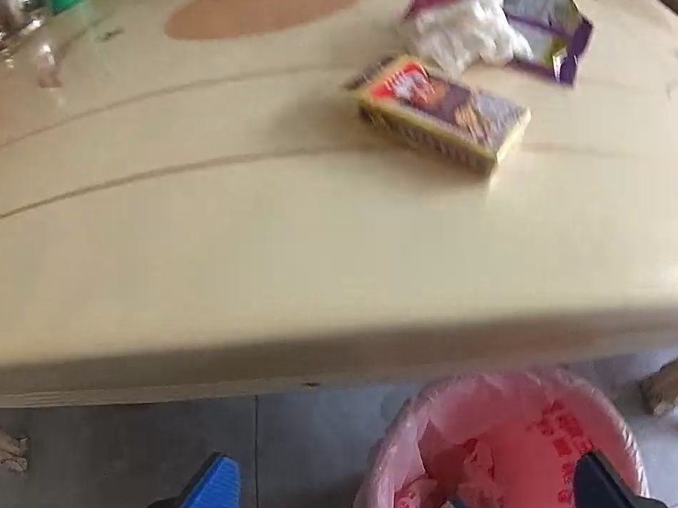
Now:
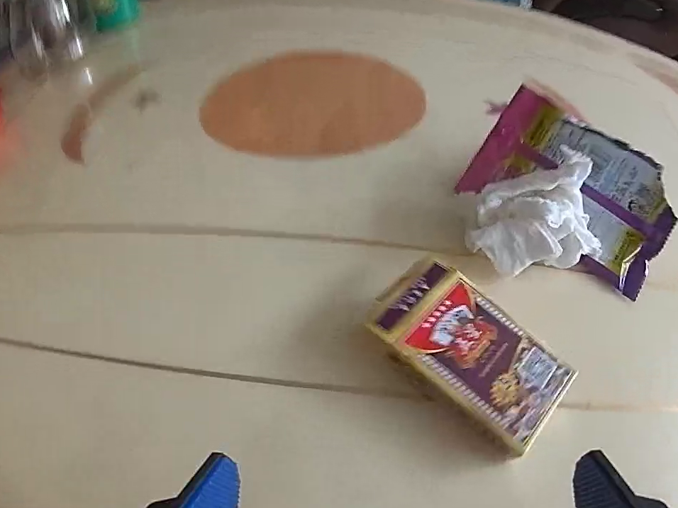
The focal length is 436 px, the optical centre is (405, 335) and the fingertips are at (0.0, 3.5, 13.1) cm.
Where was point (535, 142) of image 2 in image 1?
out of view
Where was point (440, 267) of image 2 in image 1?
[391, 57]
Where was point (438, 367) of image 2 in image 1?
[405, 107]
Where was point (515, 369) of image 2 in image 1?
[472, 107]
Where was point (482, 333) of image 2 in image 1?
[437, 88]
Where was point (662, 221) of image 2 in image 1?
[581, 29]
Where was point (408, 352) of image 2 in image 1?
[376, 101]
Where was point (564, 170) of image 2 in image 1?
out of view
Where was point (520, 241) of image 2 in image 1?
[458, 42]
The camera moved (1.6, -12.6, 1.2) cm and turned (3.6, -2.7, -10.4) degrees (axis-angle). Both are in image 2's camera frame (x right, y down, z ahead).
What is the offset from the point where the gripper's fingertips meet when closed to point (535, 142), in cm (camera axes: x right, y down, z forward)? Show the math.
In image 1: out of view, so can't triangulate
Estimated depth ≈ 29.4 cm
Right of the camera ≈ 9.7 cm
Down from the camera ≈ -14.5 cm
Offset = (right, down, depth) - fingertips = (9.7, -14.5, 29.4) - (0.0, 3.5, 13.1) = (9.7, -18.0, 16.3) cm
Between the fingers? no
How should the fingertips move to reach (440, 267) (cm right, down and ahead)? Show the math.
In image 1: (391, 57)
Lens distortion: too large to triangulate
Estimated depth ≈ 24.0 cm
Right of the camera = (x - centre x) * depth / focal length = (440 - 405) * 24.0 / 436 = 1.9 cm
Down from the camera = (y - centre y) * depth / focal length = (267 - 335) * 24.0 / 436 = -3.7 cm
Offset = (right, down, depth) - fingertips = (1.9, -3.7, 24.0) - (0.0, 3.5, 13.1) = (1.9, -7.2, 10.9) cm
Between the fingers? no
